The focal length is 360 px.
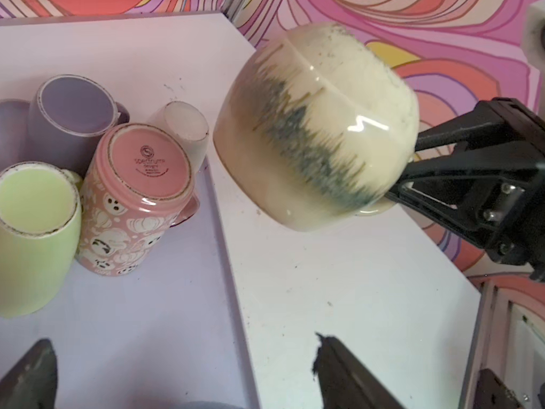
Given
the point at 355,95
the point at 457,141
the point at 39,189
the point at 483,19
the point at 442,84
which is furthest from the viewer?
the point at 442,84

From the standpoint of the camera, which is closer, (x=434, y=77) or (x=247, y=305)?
(x=247, y=305)

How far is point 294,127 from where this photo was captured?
0.18 m

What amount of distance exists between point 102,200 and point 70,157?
71 millimetres

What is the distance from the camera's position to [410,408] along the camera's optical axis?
49.0 cm

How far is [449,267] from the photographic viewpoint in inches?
28.32

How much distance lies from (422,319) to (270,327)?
0.27m

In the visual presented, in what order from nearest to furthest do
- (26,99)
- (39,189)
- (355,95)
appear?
(355,95) → (39,189) → (26,99)

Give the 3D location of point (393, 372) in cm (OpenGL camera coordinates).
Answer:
(13.4, -18.3, -50.2)

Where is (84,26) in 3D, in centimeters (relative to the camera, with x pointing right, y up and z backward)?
(-28.4, 25.3, -47.5)

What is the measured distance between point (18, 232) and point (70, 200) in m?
0.04

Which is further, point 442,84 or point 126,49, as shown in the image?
point 442,84

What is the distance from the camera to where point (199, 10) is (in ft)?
2.44

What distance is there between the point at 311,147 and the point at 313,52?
0.04m

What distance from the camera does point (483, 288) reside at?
2.503ft

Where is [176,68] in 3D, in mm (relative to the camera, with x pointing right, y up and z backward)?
(-158, 210, -555)

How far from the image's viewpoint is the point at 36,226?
8.10 inches

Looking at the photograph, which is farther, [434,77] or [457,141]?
[434,77]

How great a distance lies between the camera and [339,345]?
0.10 metres

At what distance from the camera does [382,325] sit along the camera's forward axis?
0.53m

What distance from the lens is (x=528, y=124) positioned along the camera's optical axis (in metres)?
0.26

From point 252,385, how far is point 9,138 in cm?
33.6

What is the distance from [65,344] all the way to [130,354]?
0.06m
